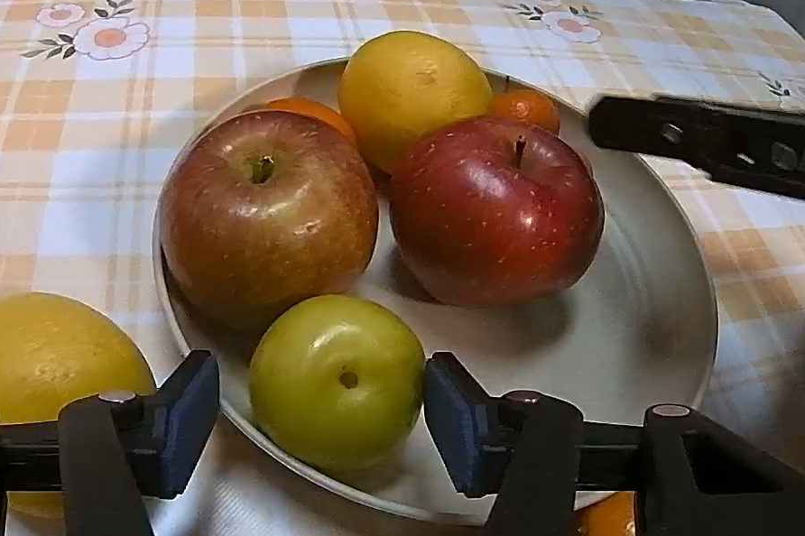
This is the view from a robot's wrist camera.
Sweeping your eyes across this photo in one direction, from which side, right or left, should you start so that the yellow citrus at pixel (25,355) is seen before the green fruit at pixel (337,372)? left
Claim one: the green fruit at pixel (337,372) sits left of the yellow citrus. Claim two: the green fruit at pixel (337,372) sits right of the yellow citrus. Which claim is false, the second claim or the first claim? the first claim
